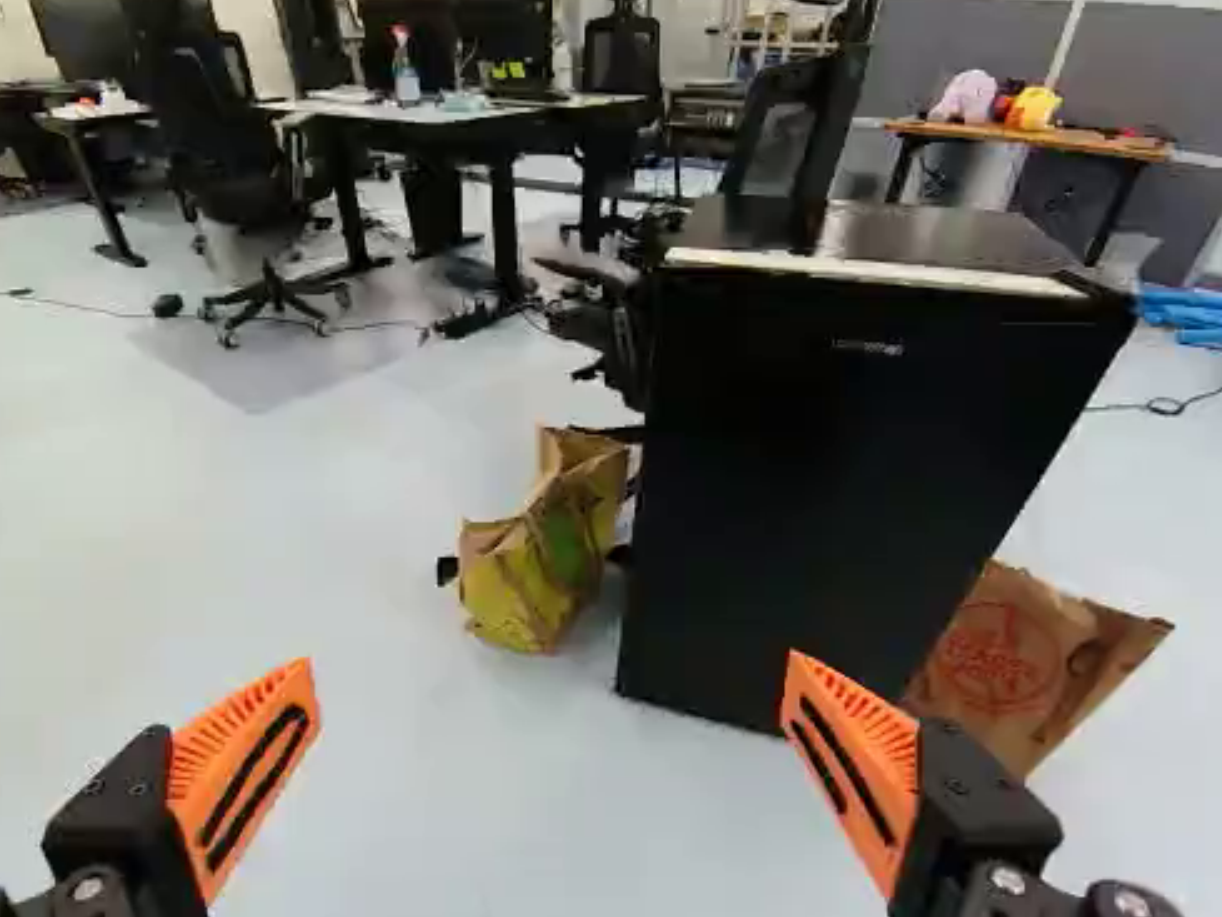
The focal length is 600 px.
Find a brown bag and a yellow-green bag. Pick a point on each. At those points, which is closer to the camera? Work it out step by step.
Brown bag: at (1028, 660), depth ≈ 98.8 cm
Yellow-green bag: at (533, 565), depth ≈ 119.9 cm
Compare the depths: 98.8 < 119.9
Closer: brown bag
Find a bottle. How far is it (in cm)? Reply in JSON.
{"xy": [406, 81], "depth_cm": 197.3}
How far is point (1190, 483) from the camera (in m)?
1.686
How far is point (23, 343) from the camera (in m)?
2.491
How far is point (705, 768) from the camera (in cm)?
103.8
